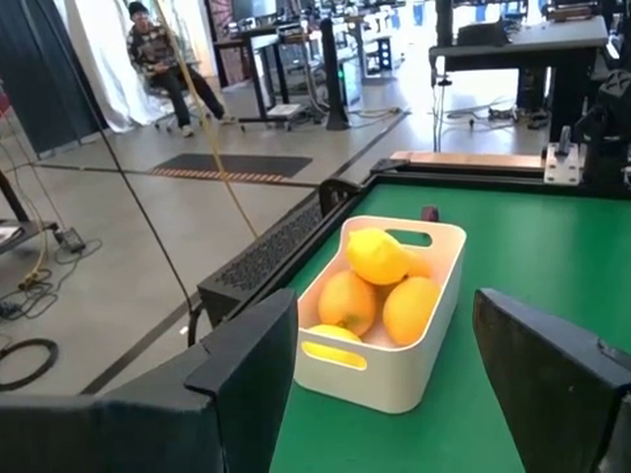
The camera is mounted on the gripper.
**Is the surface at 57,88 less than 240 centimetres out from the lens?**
No

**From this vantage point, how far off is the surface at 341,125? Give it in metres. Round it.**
3.92 metres

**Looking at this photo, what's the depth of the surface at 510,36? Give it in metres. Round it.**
1.19 metres

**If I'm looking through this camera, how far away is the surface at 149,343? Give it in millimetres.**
1831 millimetres

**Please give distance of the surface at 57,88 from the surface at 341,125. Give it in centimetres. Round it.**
295 centimetres

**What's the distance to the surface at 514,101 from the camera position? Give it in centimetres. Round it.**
354 centimetres

